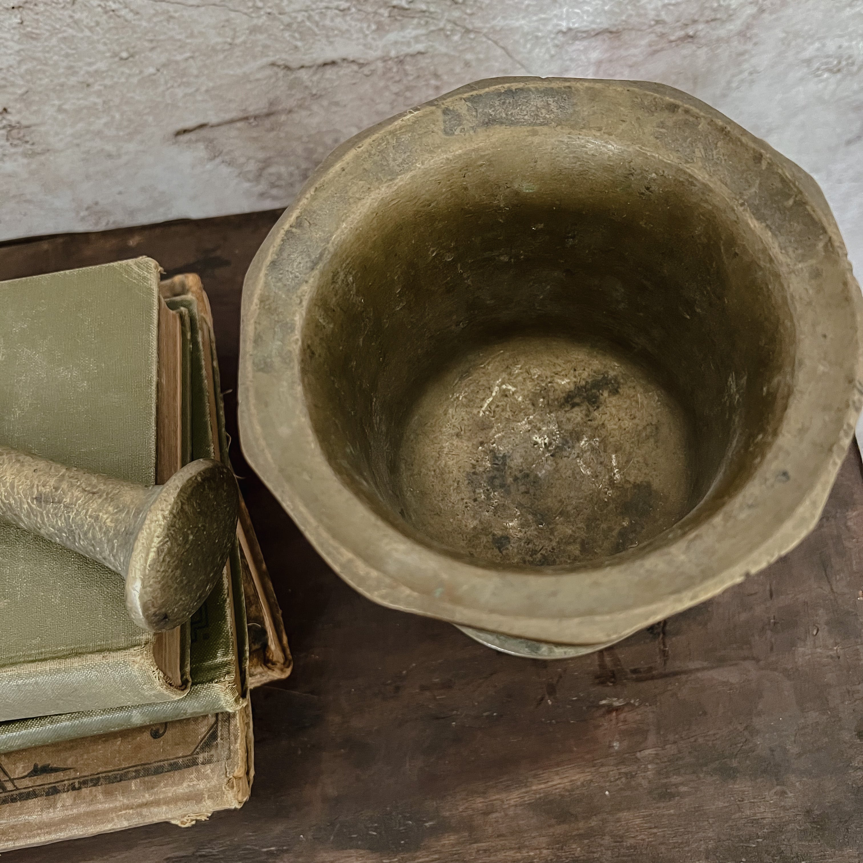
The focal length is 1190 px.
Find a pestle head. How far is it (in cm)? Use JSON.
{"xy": [181, 544], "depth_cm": 25.0}
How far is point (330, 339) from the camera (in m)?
0.261
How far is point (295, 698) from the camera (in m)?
0.330
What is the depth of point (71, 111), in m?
0.341
